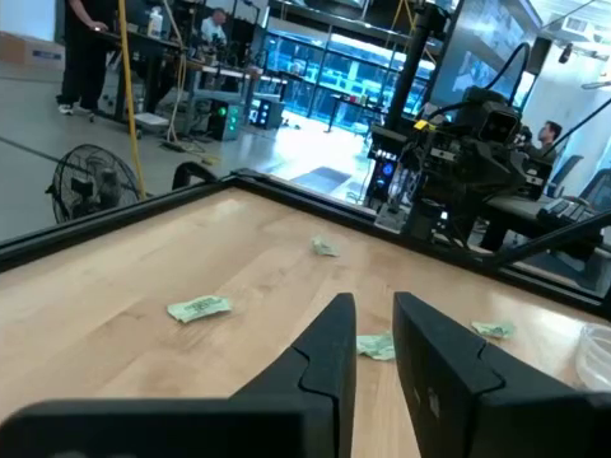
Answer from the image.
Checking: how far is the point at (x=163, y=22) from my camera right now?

The camera is 4.10 m from the point at (x=163, y=22).

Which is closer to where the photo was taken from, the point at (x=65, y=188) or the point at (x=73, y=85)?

It looks like the point at (x=65, y=188) is nearer.

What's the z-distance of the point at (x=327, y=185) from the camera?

Roughly 3.83 m.

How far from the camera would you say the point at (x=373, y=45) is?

4.46 m or so.

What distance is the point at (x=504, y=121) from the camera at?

Estimated at 0.55 m.

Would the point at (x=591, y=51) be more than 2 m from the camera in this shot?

Yep.

